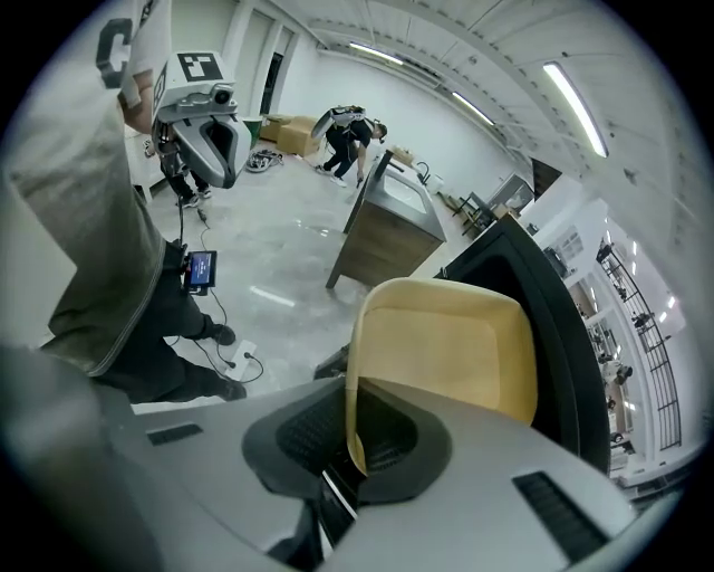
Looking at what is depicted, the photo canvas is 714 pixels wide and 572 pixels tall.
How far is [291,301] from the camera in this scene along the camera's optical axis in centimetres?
114.3

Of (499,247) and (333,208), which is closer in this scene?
(499,247)

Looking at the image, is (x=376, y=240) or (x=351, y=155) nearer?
(x=376, y=240)

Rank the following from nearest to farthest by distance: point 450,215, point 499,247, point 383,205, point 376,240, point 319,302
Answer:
point 499,247 < point 383,205 < point 376,240 < point 319,302 < point 450,215

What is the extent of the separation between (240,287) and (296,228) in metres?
0.79

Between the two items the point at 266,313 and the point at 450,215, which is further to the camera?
the point at 450,215

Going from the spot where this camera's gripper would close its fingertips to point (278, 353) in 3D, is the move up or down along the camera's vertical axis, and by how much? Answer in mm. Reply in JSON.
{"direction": "down", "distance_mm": 321}

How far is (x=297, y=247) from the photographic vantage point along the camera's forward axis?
141.1cm

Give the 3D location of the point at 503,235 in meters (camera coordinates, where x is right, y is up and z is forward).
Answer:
(0.157, 0.059, 0.138)

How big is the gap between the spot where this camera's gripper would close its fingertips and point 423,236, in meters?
0.89

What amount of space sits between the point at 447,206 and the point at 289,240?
14.364 feet

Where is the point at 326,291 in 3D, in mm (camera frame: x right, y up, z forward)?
(-215, 3, 1290)

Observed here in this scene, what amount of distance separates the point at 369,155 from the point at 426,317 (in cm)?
519.1

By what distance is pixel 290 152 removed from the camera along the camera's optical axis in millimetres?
2494

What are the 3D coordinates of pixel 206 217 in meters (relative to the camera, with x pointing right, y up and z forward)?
(-1.378, 0.695, 1.207)

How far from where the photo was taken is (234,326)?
2.960ft

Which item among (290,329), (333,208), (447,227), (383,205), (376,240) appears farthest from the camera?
(447,227)

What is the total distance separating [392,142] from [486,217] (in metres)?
2.91

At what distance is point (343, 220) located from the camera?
1.85 m

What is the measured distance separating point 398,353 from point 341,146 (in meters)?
2.91

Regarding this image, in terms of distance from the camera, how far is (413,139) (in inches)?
124.16

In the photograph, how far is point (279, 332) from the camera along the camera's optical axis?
3.286ft

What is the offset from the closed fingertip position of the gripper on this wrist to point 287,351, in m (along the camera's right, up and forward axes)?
(-0.401, -0.312, 0.854)

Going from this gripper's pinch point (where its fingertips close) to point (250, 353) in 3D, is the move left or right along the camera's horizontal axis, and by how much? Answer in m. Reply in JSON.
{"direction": "left", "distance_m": 0.599}

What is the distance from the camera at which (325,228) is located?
1668 millimetres

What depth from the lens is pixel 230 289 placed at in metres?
1.00

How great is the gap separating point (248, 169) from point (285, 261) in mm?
1735
